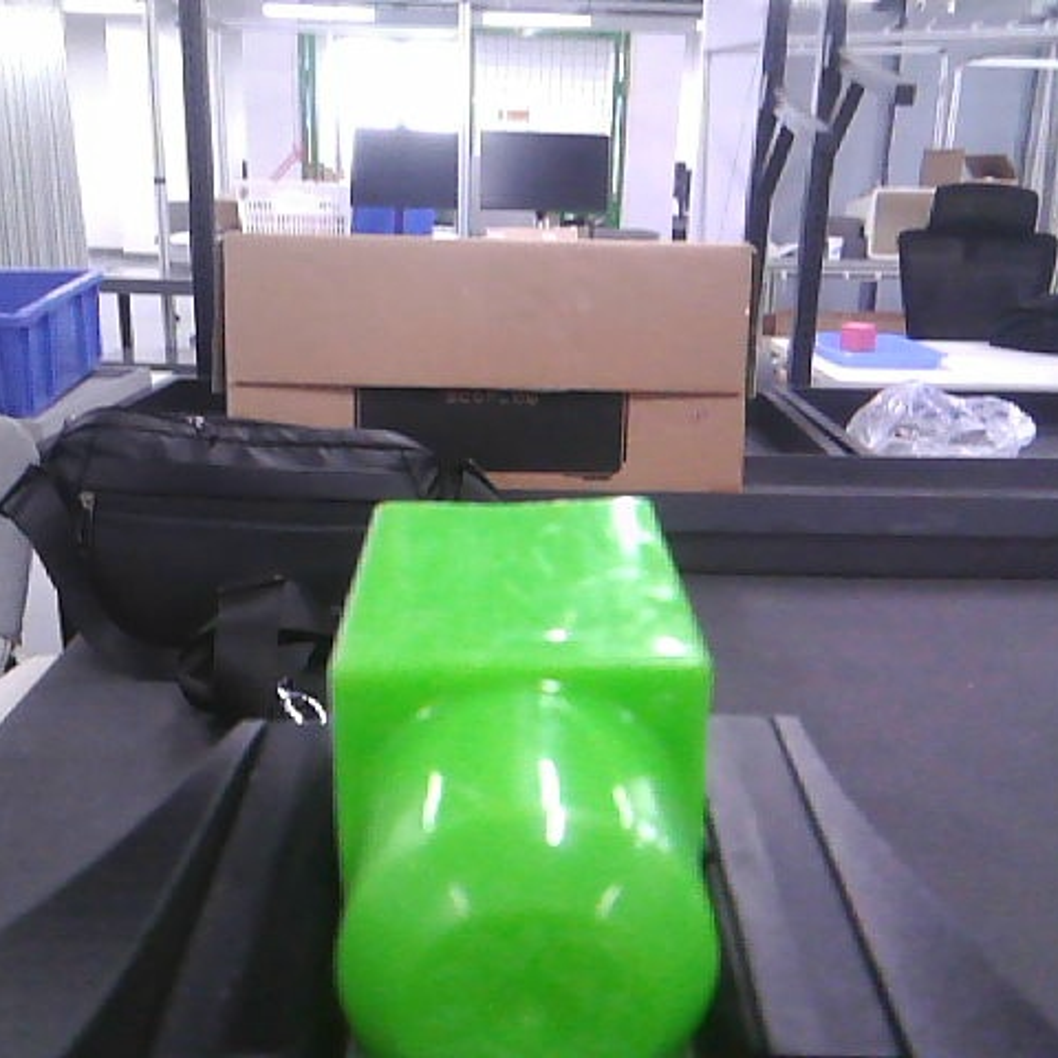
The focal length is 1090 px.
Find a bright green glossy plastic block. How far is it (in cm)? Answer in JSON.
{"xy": [521, 631], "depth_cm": 8.9}
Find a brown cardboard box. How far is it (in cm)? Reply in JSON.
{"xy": [481, 320], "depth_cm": 97.0}
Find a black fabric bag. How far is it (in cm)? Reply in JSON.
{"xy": [239, 519], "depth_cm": 74.8}
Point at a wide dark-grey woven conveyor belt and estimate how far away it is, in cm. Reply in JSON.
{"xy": [1008, 728], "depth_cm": 71.7}
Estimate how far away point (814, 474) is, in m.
1.05
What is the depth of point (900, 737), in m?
0.70
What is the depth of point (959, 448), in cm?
146.7
